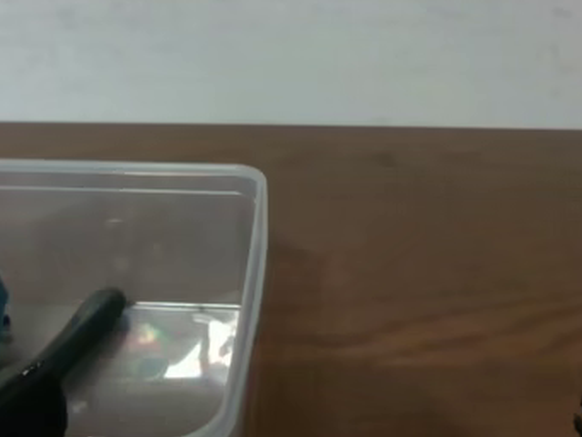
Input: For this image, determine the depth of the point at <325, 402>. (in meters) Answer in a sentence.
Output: Looking through the camera, the point at <325, 402> is about 0.303 metres away.
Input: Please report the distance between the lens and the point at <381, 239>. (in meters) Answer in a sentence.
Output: The z-distance from the camera to the point at <381, 239> is 0.431 metres.
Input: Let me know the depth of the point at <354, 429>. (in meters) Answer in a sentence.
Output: In camera coordinates, the point at <354, 429> has a depth of 0.288 metres.
